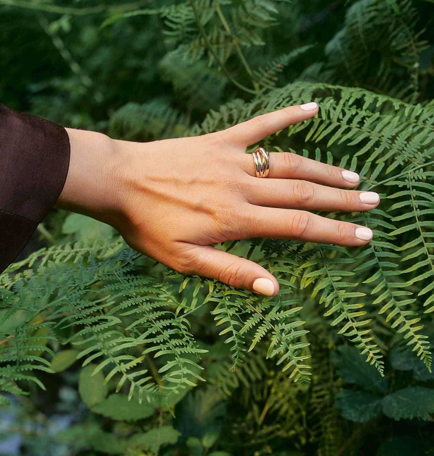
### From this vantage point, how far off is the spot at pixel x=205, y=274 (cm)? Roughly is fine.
42

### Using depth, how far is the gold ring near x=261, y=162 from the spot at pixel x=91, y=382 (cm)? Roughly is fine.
26

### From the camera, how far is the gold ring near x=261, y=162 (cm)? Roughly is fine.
44

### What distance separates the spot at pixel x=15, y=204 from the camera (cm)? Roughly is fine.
40

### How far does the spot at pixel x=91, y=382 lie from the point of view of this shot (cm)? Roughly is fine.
58

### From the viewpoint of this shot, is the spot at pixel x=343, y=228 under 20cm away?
No

